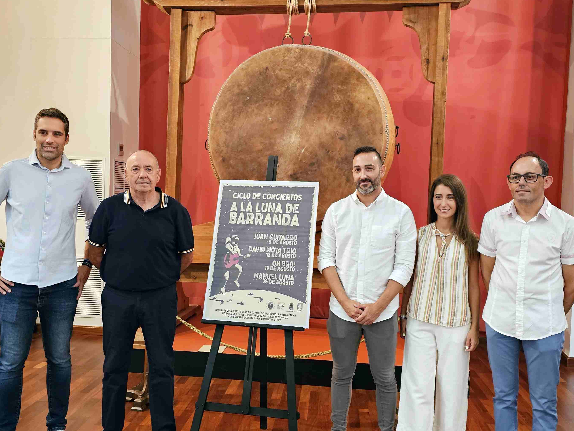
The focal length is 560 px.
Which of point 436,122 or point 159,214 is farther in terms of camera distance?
point 436,122

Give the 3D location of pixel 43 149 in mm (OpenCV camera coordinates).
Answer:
(-1025, -278, 2368)

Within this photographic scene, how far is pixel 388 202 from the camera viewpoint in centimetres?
247

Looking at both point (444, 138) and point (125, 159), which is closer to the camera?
point (444, 138)

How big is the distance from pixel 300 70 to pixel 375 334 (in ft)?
5.21

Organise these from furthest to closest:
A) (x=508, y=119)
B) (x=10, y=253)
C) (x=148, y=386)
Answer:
(x=508, y=119), (x=148, y=386), (x=10, y=253)

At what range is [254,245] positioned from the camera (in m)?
2.51

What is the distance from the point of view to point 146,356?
3.22m

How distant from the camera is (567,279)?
2.19 meters

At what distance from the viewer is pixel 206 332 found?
3934 millimetres

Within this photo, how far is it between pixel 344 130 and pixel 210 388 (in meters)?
1.79

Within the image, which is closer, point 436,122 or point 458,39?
point 436,122

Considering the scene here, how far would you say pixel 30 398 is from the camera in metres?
3.16

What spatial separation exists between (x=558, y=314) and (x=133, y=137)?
3.92 meters

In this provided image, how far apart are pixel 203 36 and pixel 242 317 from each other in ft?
8.77

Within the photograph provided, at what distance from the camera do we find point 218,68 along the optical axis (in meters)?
4.96

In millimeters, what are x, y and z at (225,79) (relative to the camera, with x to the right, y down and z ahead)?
(-544, -1195, 4977)

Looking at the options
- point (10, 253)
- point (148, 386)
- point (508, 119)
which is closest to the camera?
point (10, 253)

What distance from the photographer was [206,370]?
7.78ft

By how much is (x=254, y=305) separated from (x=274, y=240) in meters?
0.30

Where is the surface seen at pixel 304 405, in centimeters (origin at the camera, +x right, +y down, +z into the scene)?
(10, 112, 323)

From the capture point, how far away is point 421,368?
7.62 feet

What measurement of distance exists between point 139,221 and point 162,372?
67 cm
